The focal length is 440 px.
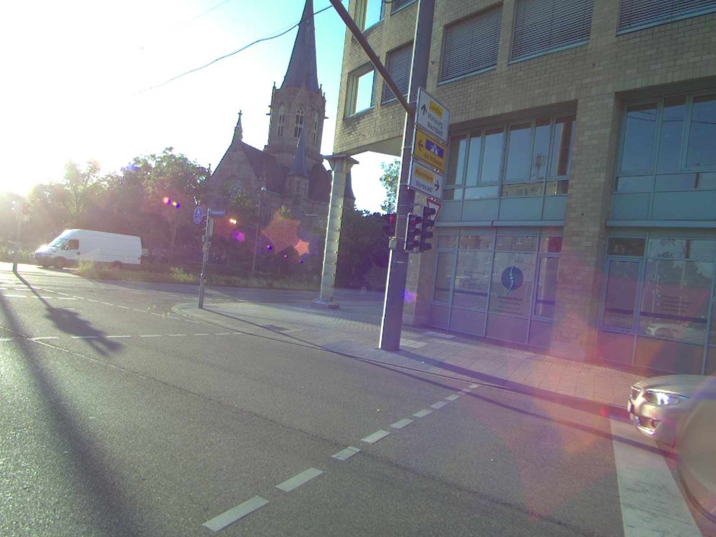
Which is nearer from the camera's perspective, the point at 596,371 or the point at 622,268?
the point at 596,371

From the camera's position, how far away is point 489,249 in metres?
17.3

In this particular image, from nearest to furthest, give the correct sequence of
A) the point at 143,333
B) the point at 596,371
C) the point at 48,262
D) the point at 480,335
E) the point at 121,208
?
the point at 143,333 → the point at 596,371 → the point at 480,335 → the point at 48,262 → the point at 121,208

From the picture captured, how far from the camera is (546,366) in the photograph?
34.5ft

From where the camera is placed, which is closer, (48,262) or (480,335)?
(480,335)

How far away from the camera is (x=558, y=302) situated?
12.4 metres

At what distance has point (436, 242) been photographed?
16154mm

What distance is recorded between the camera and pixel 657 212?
38.5ft

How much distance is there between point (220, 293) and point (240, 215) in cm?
2673

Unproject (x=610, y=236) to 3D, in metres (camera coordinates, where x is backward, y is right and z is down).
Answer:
(-12.34, 6.79, -0.84)

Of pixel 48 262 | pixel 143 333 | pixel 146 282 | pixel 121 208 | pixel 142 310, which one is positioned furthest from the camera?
pixel 121 208

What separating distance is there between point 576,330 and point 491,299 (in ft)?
9.74

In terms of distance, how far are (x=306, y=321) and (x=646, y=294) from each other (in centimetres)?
949

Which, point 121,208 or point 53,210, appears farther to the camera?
point 53,210

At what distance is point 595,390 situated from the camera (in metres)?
8.54

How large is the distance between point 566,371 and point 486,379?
2.53 metres

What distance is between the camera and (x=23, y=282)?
15808 mm

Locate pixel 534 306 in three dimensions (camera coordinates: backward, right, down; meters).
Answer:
(-13.50, 5.27, 1.09)

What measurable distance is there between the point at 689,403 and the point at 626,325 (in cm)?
750

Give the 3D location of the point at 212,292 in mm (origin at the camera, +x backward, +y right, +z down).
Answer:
(-24580, -8262, 1309)

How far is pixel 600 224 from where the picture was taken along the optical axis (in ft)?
38.9

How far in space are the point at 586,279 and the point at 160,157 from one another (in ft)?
141

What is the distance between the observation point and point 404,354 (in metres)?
10.4
